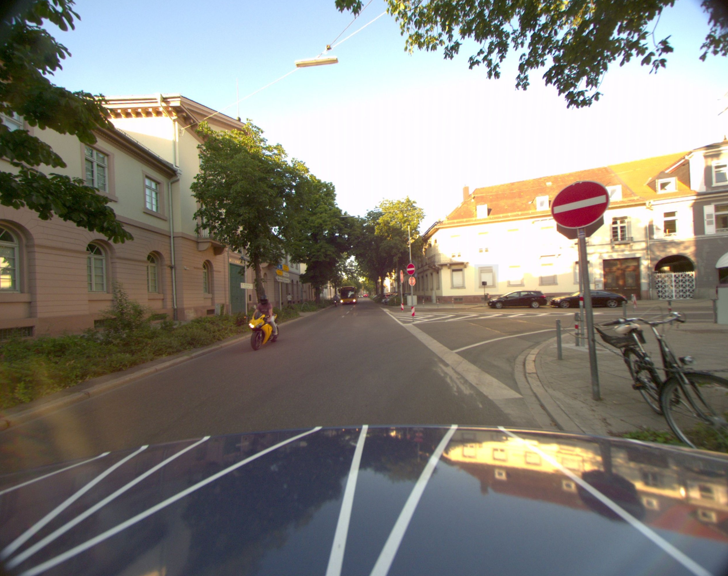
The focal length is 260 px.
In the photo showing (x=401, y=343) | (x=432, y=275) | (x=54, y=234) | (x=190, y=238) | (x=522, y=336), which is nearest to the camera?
(x=401, y=343)

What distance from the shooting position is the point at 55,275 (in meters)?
10.2

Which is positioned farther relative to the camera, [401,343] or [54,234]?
[54,234]

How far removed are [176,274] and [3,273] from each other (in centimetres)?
722

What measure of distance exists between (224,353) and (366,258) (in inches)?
1233

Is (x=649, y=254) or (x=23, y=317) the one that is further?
(x=649, y=254)

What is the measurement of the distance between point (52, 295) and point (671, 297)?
39.0 m

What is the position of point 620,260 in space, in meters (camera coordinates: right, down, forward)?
(22.36, -2.40, 22.91)

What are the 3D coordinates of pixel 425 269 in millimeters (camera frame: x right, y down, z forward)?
(8506, -2552, 36565)

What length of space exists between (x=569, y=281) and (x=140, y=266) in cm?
3229

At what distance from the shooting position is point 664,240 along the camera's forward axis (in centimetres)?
2163

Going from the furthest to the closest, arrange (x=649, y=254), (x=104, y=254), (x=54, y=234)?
(x=649, y=254), (x=104, y=254), (x=54, y=234)

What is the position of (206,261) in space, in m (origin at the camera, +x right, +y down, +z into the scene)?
(-11.38, -1.90, 19.20)

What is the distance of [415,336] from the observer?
9.78 m

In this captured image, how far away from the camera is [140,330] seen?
882cm

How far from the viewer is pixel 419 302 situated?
34.0 meters

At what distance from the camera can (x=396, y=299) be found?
3080 centimetres

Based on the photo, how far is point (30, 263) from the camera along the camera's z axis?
9.58m

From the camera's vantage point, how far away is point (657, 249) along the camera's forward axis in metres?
21.8

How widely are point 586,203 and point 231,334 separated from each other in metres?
11.7

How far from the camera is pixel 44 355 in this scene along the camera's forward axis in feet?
19.2

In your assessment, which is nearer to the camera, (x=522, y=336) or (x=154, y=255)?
(x=522, y=336)

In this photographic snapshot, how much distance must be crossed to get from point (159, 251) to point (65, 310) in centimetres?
580
